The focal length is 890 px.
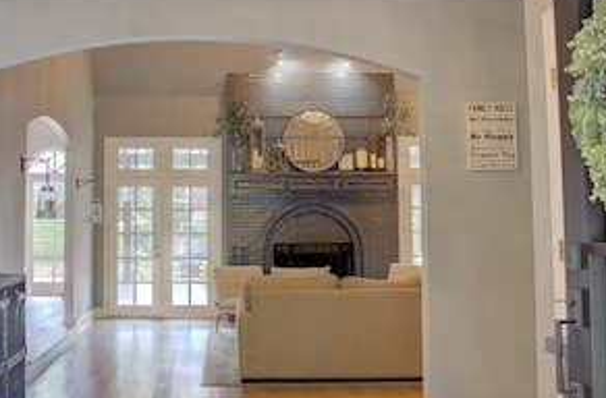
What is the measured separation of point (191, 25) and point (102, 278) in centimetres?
698

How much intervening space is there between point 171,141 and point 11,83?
531cm

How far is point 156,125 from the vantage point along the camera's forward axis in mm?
11875

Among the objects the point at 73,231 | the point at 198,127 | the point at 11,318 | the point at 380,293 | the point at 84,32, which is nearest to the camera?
the point at 11,318

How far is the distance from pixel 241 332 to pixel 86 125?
5.15 meters

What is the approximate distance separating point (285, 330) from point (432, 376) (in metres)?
1.57

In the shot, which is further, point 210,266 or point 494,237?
point 210,266

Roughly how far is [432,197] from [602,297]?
3.81 m

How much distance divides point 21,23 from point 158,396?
2826mm

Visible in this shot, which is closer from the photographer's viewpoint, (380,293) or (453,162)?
(453,162)

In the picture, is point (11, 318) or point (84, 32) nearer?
point (11, 318)

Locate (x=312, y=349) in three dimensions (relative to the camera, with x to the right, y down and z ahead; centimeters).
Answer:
(5, 111, 687)

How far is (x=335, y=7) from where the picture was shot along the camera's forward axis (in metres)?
5.44

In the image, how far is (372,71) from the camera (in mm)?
11972

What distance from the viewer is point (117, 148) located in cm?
1177

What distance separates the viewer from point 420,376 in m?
6.97

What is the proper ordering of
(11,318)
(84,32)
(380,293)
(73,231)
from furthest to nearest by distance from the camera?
(73,231) > (380,293) > (84,32) > (11,318)

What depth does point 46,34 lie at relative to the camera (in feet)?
17.0

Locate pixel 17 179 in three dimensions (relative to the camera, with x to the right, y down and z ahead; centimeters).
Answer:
(-229, -15, 695)

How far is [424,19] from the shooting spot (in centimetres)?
554

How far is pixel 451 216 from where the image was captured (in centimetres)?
556

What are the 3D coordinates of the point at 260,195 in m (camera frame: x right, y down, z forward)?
(-0.57, -0.05, 11.71)

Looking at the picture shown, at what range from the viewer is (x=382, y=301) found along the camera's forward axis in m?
6.87
